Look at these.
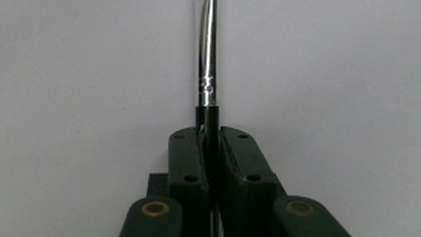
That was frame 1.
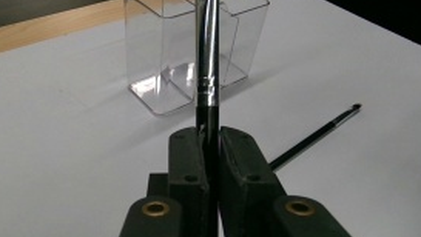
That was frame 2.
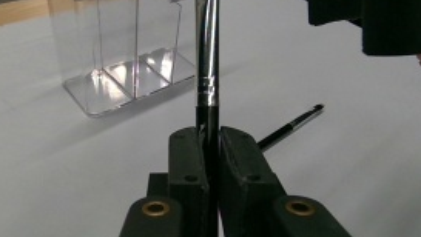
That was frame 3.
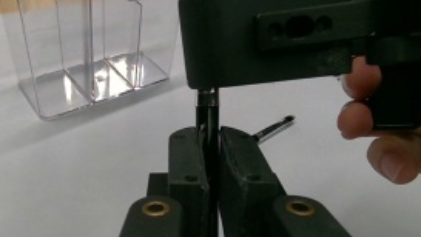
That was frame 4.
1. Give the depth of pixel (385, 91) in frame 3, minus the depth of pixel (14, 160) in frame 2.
12.1 cm
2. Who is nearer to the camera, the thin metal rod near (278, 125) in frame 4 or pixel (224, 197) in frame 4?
pixel (224, 197) in frame 4
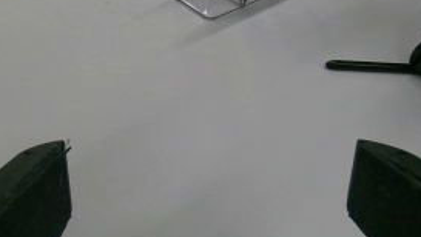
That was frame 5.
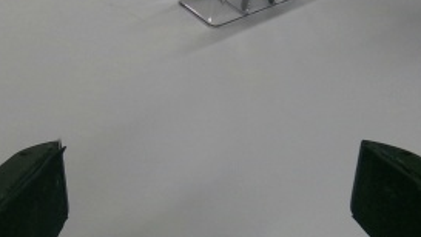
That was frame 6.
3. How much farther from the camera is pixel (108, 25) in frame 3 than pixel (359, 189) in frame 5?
13.2 cm
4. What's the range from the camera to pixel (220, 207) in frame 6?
19.4 cm
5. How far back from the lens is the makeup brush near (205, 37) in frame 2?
9.1 cm
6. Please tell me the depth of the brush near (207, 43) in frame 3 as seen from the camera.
9.0 cm
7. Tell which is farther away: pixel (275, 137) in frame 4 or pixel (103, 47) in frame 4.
pixel (275, 137) in frame 4
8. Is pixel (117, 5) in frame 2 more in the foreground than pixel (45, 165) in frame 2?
no
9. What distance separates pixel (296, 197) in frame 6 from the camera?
20.6 cm
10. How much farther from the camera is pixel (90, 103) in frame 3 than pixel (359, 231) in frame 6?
6.5 cm
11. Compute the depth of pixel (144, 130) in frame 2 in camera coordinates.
30.0 cm
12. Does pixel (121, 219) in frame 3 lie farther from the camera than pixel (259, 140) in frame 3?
no
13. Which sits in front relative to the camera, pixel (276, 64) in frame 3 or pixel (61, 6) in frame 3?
pixel (61, 6) in frame 3
